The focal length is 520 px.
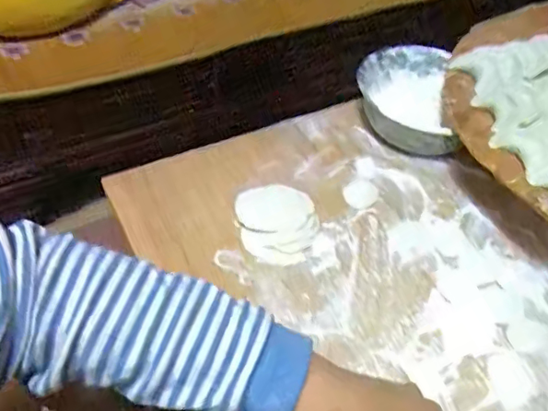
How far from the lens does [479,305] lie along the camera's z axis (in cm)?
47.3

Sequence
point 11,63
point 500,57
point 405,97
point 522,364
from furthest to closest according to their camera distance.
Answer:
point 11,63, point 405,97, point 500,57, point 522,364

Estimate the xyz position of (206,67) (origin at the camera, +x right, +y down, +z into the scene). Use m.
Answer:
(-0.139, -0.285, 1.085)

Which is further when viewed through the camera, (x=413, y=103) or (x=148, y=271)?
(x=413, y=103)

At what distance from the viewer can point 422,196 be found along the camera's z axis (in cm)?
56.0

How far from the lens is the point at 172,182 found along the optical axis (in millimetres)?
562

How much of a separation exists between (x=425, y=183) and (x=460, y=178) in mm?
38

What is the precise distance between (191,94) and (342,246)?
0.688 m

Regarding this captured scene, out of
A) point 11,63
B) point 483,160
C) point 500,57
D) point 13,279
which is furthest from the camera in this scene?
point 11,63

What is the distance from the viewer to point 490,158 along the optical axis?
1.603ft

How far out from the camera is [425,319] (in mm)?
462

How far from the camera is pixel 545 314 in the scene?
47.2 centimetres

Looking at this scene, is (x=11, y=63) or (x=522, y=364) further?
(x=11, y=63)

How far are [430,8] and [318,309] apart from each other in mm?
1064

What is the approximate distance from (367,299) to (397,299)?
2.7cm

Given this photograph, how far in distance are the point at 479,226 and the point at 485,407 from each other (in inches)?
7.64

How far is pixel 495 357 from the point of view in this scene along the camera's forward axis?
1.448ft

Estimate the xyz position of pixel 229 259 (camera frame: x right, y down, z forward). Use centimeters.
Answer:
(-4.2, 5.1, 49.5)

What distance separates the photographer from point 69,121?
994mm

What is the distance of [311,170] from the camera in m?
0.580

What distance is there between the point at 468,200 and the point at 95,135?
0.757 m

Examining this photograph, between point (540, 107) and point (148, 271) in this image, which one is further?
point (540, 107)

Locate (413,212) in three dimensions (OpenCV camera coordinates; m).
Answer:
(0.146, 0.007, 0.548)
